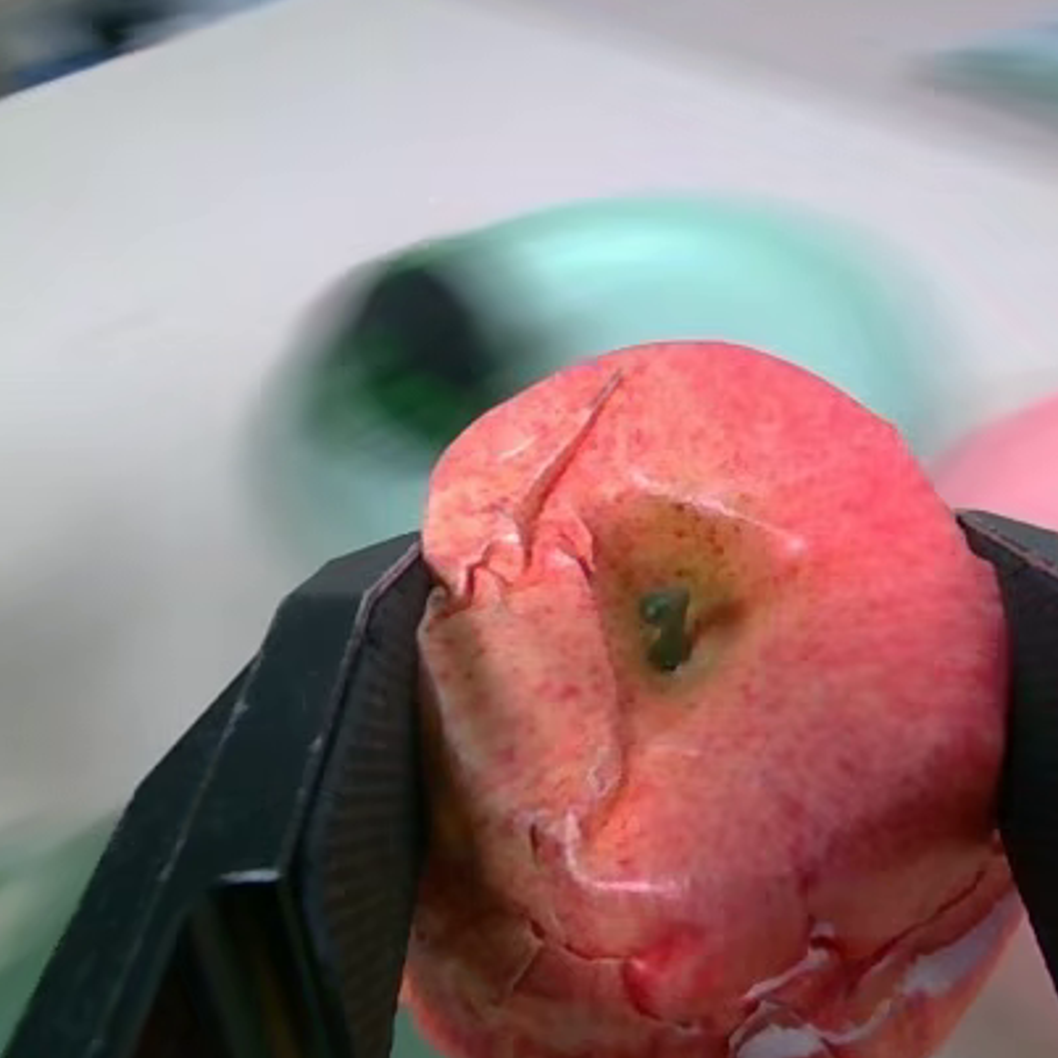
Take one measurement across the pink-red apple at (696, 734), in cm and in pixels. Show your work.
True size ≈ 4.4 cm
Edges: (427, 724), (1000, 747)
Size in pixels = sqrt((1000 - 427)^2 + (747 - 724)^2) = 573 px
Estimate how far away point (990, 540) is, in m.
0.087
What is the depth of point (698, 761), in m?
0.077
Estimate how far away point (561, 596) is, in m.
0.085
